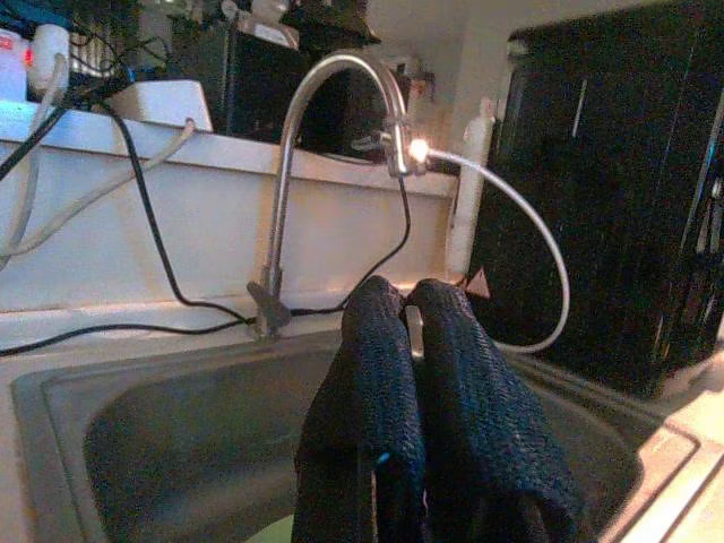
For this image, is the camera closer to pixel x=720, y=373 or not, when compared with pixel x=57, y=442?
[a] No [b] Yes
a
distance camera pixel x=353, y=420
[a] 3.3 centimetres [b] 6.1 centimetres
b
the depth at pixel x=718, y=226?
[a] 35.2 centimetres [b] 54.3 centimetres
b
Can you see whether pixel x=619, y=381 or pixel x=430, y=463 is farther from the camera?
[a] pixel x=619, y=381 [b] pixel x=430, y=463
a
How far off is pixel x=82, y=208 from whoever took this picture?
[a] 44.2 centimetres [b] 143.6 centimetres [c] 79.7 centimetres
a
